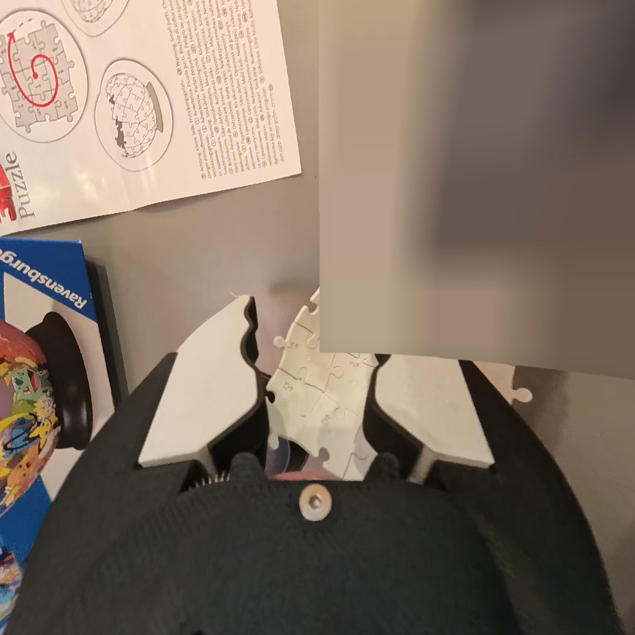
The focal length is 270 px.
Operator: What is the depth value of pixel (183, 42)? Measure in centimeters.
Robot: approximately 13.3 centimeters
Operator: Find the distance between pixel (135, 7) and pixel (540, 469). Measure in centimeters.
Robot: approximately 24.4 centimeters
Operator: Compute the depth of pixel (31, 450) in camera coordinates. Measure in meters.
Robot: approximately 0.139 meters
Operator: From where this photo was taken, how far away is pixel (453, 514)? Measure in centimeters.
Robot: approximately 4.7 centimeters
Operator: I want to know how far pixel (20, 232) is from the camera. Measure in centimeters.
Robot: approximately 17.1 centimeters
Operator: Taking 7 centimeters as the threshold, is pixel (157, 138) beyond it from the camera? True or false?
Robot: true
